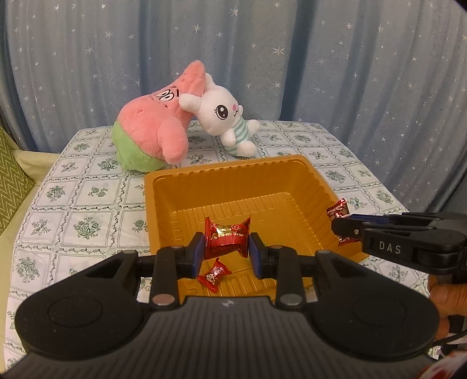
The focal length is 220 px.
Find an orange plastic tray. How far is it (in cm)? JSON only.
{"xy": [286, 196], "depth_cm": 38.8}
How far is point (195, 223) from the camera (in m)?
0.328
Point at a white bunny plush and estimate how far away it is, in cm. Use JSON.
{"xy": [218, 112], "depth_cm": 39.5}
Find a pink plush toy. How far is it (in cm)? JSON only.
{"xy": [149, 128], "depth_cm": 34.8}
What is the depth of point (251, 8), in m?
0.470
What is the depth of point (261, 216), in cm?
35.2
